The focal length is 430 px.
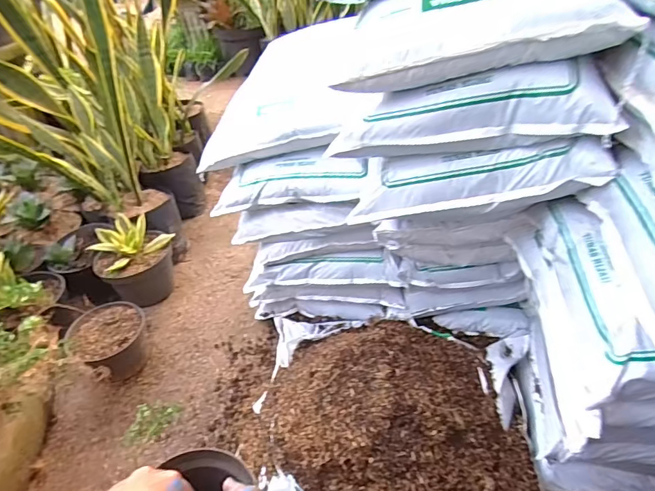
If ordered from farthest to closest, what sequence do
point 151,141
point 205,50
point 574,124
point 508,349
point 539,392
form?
point 205,50 > point 151,141 > point 508,349 > point 539,392 > point 574,124

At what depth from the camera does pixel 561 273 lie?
0.541 meters

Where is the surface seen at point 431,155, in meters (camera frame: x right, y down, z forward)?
(0.141, -0.122, 0.587)

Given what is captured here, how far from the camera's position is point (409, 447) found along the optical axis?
607 millimetres

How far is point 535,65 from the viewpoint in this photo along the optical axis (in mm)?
494

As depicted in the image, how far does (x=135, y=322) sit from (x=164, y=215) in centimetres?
34.1

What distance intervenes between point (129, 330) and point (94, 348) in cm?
6.9

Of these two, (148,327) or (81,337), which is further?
(148,327)

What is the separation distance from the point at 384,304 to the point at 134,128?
2.652 feet

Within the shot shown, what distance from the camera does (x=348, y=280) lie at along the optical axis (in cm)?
89.3

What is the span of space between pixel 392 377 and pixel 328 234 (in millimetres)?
301

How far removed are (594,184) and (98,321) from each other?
0.903m

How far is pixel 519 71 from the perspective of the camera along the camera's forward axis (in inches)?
19.64

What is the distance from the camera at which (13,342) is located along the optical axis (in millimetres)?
713

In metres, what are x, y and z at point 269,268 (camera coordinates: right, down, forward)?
(-0.119, 0.047, 0.894)

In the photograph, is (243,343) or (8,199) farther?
(8,199)

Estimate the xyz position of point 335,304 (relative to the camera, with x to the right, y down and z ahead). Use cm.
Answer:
(1.7, 13.2, 97.7)

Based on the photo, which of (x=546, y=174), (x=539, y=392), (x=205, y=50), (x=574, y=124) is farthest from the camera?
(x=205, y=50)

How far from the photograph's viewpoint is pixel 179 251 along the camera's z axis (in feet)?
3.892

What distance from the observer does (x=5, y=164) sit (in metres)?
1.319

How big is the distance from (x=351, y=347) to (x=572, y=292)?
12.76 inches

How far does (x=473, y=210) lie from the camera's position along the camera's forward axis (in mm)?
620
